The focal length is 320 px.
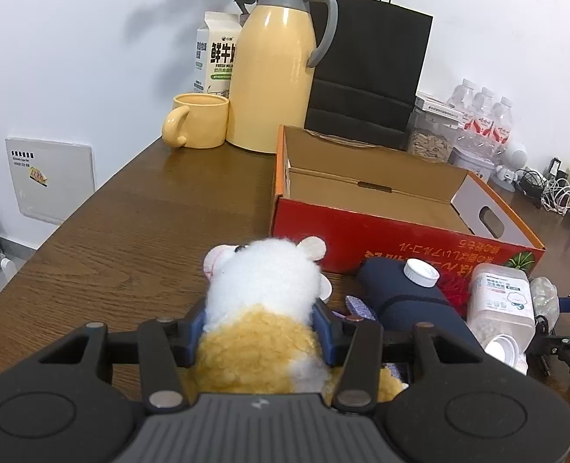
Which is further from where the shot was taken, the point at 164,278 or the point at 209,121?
the point at 209,121

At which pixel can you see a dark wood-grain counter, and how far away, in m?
(125, 240), 0.289 m

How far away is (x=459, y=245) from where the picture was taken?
282mm

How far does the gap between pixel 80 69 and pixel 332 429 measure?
38.94 inches

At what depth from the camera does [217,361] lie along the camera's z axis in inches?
3.88

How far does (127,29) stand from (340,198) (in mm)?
692

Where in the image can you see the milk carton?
[215,54]

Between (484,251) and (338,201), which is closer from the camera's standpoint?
(484,251)

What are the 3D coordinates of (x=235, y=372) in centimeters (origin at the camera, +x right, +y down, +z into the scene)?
(-1.5, 4.5, 9.5)

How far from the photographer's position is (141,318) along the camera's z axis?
0.222 metres

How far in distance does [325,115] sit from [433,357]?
61.8cm

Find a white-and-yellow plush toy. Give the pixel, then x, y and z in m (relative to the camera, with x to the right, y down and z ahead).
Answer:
[263,296], at (-0.008, 0.026, 0.127)

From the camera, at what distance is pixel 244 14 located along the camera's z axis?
0.523 meters

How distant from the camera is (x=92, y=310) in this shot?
21.4 centimetres

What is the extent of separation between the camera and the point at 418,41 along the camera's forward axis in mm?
521

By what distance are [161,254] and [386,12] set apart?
0.599 m

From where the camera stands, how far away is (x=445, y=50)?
61.7 cm

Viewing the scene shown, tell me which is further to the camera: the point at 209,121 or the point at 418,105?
the point at 418,105

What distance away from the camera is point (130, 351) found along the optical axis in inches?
3.53

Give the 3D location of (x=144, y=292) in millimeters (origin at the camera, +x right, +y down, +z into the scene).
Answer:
(-114, 51, 243)
